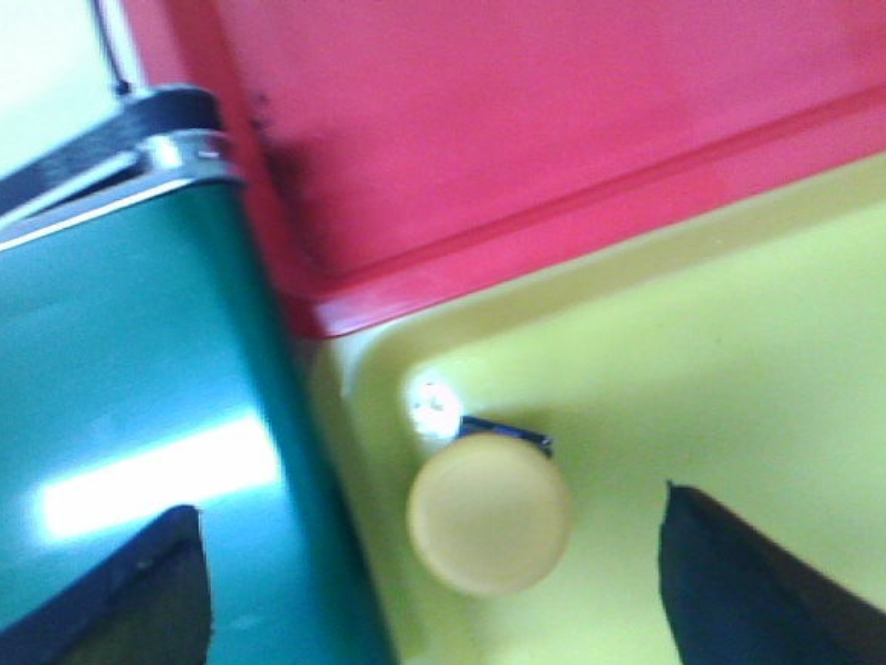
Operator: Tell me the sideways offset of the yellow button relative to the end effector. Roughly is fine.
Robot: It comes to 11 millimeters right.
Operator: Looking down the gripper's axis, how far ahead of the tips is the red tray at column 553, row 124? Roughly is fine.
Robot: About 163 millimeters.
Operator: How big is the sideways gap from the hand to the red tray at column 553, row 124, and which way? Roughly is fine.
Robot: Roughly 38 millimeters right for the red tray at column 553, row 124.
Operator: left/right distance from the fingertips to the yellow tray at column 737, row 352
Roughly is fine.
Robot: It comes to 97 millimeters right.
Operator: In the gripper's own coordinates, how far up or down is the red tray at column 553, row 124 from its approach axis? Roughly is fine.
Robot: Nudge it 53 millimeters up.
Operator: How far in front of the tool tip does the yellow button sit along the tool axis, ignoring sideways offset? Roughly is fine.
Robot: Close to 51 millimeters.
